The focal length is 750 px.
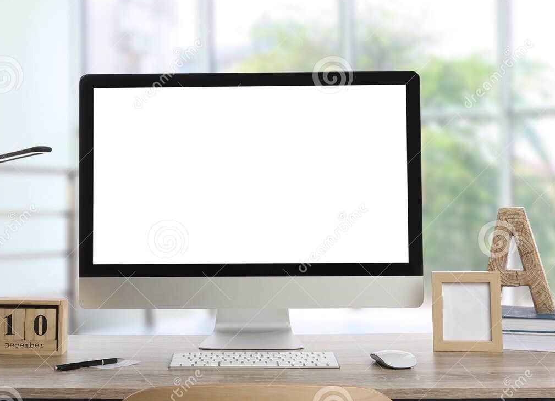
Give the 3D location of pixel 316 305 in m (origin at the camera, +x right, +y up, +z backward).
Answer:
(0.07, -0.19, -1.39)

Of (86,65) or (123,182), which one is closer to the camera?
(123,182)

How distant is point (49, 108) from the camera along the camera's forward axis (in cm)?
561

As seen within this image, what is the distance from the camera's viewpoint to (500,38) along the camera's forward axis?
5079 millimetres

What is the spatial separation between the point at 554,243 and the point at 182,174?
4.16 m

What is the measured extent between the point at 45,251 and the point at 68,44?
1.68m

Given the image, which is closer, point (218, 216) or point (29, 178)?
point (218, 216)

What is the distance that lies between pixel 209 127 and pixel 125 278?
32cm

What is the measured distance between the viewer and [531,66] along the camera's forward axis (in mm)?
5055

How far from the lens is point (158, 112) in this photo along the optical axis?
4.59ft

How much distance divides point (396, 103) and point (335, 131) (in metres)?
0.13

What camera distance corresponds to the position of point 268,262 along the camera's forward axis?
139 centimetres

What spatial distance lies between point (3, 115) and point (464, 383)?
457cm

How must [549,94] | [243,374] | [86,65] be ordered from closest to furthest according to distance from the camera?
1. [243,374]
2. [549,94]
3. [86,65]

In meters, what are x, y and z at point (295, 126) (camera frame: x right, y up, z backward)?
(0.03, 0.14, -1.40)

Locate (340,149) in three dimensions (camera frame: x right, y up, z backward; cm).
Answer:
(12, 10, -140)

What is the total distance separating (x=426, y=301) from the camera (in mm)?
6073

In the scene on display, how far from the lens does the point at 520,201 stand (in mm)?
5118

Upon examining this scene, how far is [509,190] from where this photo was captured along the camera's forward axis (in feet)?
16.7

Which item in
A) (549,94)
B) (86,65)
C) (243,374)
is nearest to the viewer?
(243,374)

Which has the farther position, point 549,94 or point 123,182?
point 549,94

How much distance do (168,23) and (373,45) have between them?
160 cm

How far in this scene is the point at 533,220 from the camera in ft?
16.5
